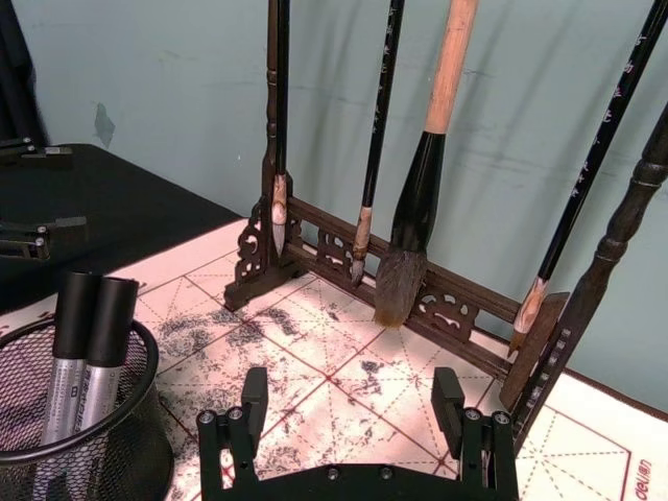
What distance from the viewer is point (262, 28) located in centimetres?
42.9

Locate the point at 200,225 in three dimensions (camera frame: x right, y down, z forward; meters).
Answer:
(-0.164, -0.031, 0.515)

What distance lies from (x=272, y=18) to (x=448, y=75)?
5.45 inches

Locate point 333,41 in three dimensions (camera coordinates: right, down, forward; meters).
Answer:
(0.002, -0.199, 0.389)

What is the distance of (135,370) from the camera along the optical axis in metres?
0.231

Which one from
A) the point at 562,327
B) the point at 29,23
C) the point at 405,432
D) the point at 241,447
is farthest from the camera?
the point at 29,23

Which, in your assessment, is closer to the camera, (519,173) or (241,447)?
(241,447)

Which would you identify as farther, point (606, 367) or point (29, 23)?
point (29, 23)

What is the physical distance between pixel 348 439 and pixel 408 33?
32.3cm

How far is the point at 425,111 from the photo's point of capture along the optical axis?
358 mm

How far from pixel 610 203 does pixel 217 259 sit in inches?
14.46

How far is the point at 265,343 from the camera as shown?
35.1cm

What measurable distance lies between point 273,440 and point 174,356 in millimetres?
113

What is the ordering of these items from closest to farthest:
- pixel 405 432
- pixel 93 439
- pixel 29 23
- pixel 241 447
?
pixel 241 447
pixel 93 439
pixel 405 432
pixel 29 23

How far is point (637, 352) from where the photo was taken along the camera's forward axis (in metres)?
0.321

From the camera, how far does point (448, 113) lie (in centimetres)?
21.8

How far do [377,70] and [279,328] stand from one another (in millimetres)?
251

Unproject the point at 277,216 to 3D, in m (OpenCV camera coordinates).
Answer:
(-0.045, -0.028, 0.343)

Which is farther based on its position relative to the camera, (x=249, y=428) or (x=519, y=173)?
(x=519, y=173)

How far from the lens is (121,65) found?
1.987 feet

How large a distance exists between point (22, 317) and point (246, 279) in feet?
0.641

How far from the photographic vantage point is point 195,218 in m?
0.530

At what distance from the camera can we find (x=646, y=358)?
0.320 metres
